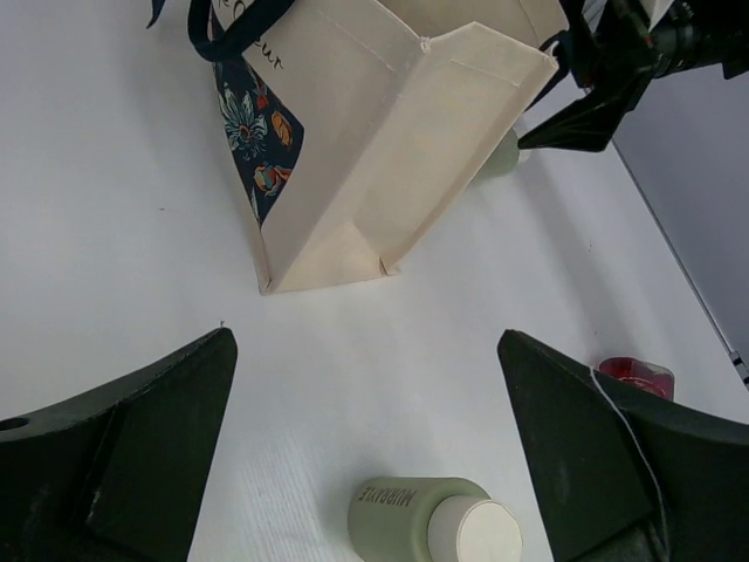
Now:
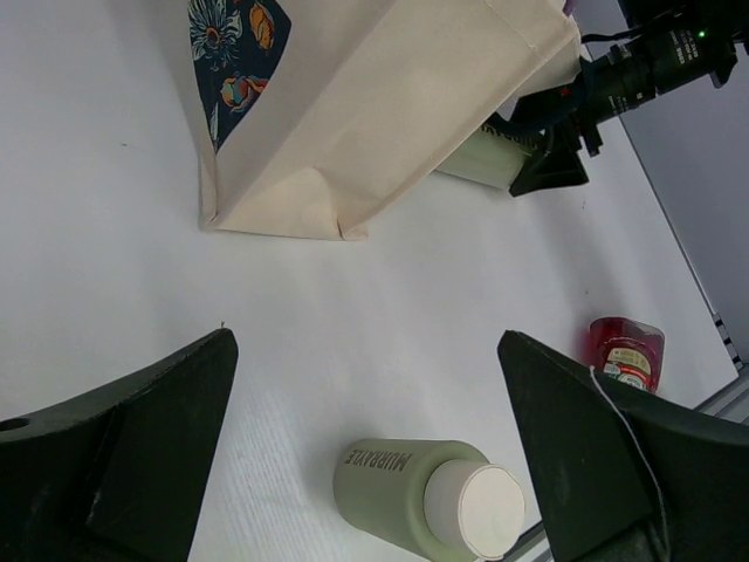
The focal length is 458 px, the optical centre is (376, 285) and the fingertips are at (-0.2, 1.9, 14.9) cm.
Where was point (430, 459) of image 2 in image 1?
[434, 495]
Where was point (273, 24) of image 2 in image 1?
[290, 127]
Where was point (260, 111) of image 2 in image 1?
[289, 196]
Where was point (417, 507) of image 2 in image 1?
[421, 541]
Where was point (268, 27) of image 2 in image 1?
[287, 129]
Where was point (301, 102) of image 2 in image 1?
[324, 187]
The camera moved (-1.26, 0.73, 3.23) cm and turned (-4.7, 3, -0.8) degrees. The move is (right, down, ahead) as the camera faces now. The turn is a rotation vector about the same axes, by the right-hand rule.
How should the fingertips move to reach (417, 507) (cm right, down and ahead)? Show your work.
Same point in image 1: (421, 541)
Lens distortion: small
Corrected for the turn = (421, 541) rotated by (4.7, -3, 0.8) degrees = (392, 493)
Shift in x = 392 - 417 = -25 px
Pixels from centre = 392 - 376 = 16 px
Depth = (focal length · move right - pixels from centre · move ahead) / shift = (458 · (-1.26) - 16 · 3.23) / (-25) = (-577.08 - 51.68) / (-25) = -628.76 / (-25) = 25.2 cm
Right of the camera = (x - centre x) · depth / focal length = (417 - 376) · 25.2 / 458 = 2.3 cm
Down from the camera = (y - centre y) · depth / focal length = (507 - 285) · 25.2 / 458 = 12.2 cm
From the fingertips = (right, down, depth) - fingertips = (2.3, 12.2, 25.2) - (-0.2, 1.9, 14.9) = (2.5, 10.3, 10.3) cm
Would closing now pinch that exact spot? no
